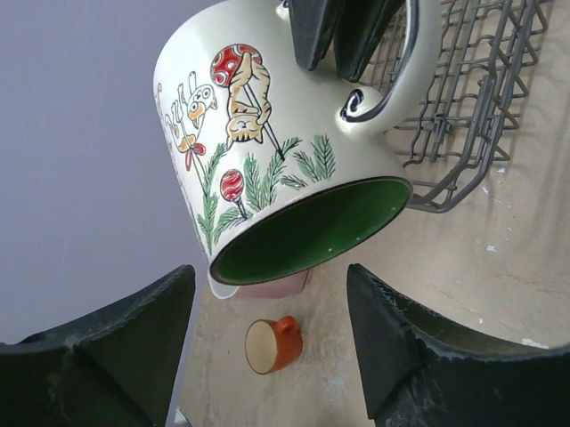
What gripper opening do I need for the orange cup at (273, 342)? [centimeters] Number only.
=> 8
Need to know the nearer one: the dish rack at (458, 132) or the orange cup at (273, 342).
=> dish rack
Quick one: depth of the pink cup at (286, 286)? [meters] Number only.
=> 0.43
